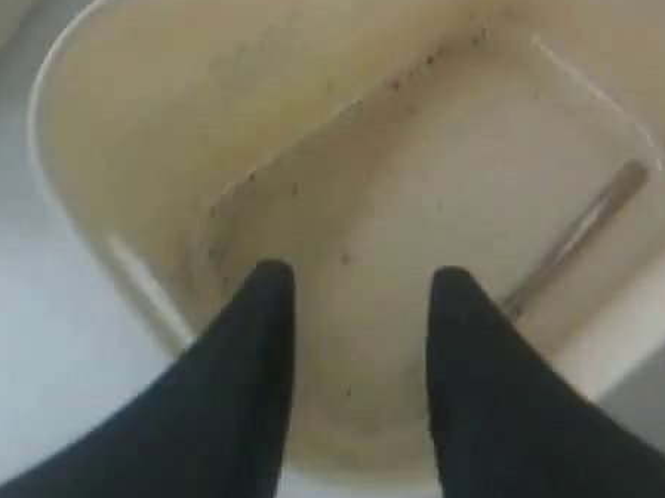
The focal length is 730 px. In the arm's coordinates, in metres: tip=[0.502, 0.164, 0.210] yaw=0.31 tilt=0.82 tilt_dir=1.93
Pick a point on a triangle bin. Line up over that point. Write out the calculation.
Triangle bin: at (95, 67)
Where the gripper would land: (386, 438)
Gap right in the picture: about -0.092 m
Gap up in the picture: about 0.102 m
Picture right, in the arm's axes = (cos(yaw), sin(yaw)) = (cos(0.31), sin(0.31)) = (0.952, 0.305)
Picture up, in the arm's axes = (-sin(yaw), cos(yaw)) = (-0.305, 0.952)
Move = gap right * picture right + gap up * picture up = -0.092 * (0.952, 0.305) + 0.102 * (-0.305, 0.952) = (-0.119, 0.069) m
Goal = tip + move = (0.502, 0.164) + (-0.119, 0.069) = (0.383, 0.233) m
Distance to move = sqrt((-0.119)^2 + 0.069^2) = 0.138 m
Lined up before the move (within 0.02 m)? 0.138 >= 0.02, so no
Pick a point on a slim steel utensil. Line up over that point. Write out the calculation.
Slim steel utensil: at (579, 233)
Where the gripper would land: (386, 438)
Gap right in the picture: about 0.091 m
Gap up in the picture: about 0.090 m
Picture right, in the arm's axes = (cos(yaw), sin(yaw)) = (cos(0.31), sin(0.31)) = (0.952, 0.305)
Picture up, in the arm's axes = (-sin(yaw), cos(yaw)) = (-0.305, 0.952)
Move = gap right * picture right + gap up * picture up = 0.091 * (0.952, 0.305) + 0.090 * (-0.305, 0.952) = (0.059, 0.113) m
Goal = tip + move = (0.502, 0.164) + (0.059, 0.113) = (0.561, 0.277) m
Distance to move = sqrt(0.059^2 + 0.113^2) = 0.127 m
Lined up before the move (within 0.02 m)? 0.127 >= 0.02, so no
